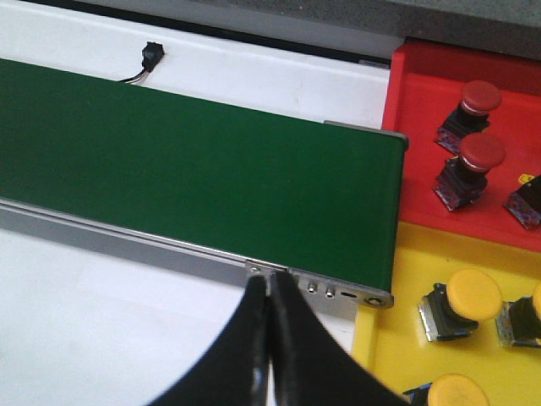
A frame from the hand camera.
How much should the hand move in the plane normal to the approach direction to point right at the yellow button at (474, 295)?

The sideways and vertical offset from the gripper's axis to the yellow button at (474, 295) is 14.0 centimetres to the right and 9.9 centimetres down.

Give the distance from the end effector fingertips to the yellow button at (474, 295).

About 22.9 centimetres from the yellow button at (474, 295).

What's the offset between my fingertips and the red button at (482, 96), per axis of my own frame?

Head 19.7 centimetres to the right, 1.7 centimetres up and 30.7 centimetres forward.

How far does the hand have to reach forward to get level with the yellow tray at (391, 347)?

Something like 18.3 centimetres.

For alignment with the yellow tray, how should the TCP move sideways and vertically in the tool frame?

Adjust 9.8 centimetres to the right and 17.0 centimetres down.

